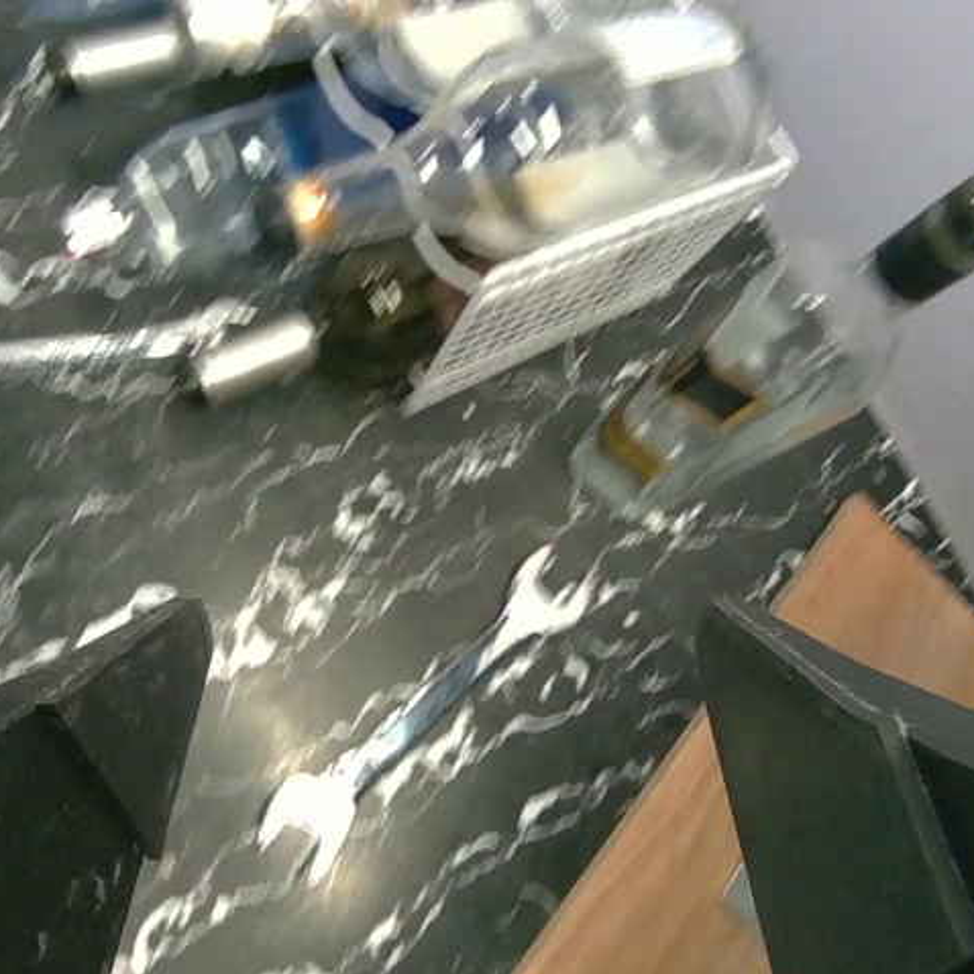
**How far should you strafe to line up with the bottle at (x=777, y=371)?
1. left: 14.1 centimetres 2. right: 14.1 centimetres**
2

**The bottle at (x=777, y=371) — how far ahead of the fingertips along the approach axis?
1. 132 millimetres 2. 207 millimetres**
2

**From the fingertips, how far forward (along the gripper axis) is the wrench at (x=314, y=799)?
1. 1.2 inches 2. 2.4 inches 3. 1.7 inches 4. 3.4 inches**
4

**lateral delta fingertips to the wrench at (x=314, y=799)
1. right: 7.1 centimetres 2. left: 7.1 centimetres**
2

